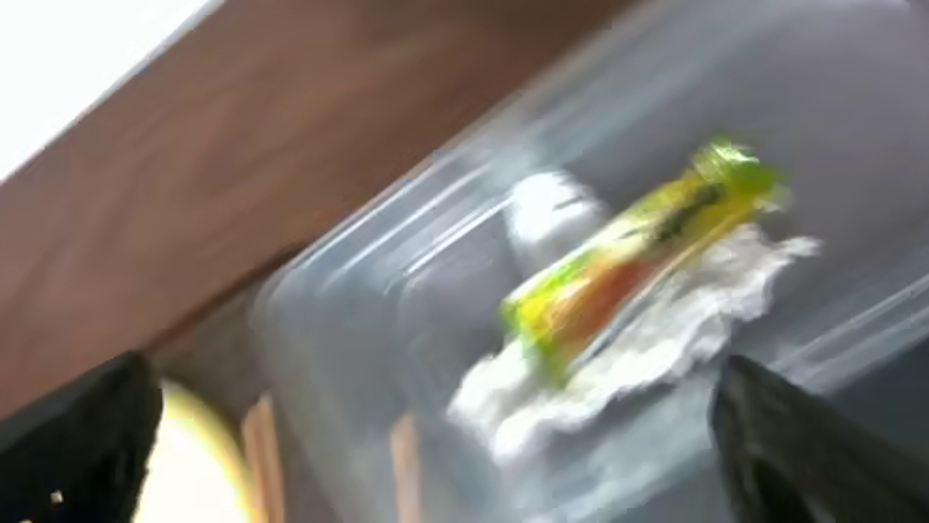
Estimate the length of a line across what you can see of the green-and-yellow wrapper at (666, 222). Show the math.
Real span ~ 13.5 cm
Opposite edges: (528, 346), (747, 151)
Span in the image = sqrt((747 - 528)**2 + (346 - 151)**2) = 293 px
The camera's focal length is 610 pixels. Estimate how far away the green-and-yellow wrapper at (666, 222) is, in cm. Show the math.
Distance from the camera = focal length * real span / span in the image = 610 * 13.5 / 293 = 28.1 cm
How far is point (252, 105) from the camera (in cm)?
39.2
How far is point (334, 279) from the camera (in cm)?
27.9
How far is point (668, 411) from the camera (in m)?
0.288
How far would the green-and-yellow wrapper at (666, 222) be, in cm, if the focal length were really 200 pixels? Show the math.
Distance from the camera = focal length * real span / span in the image = 200 * 13.5 / 293 = 9.2 cm
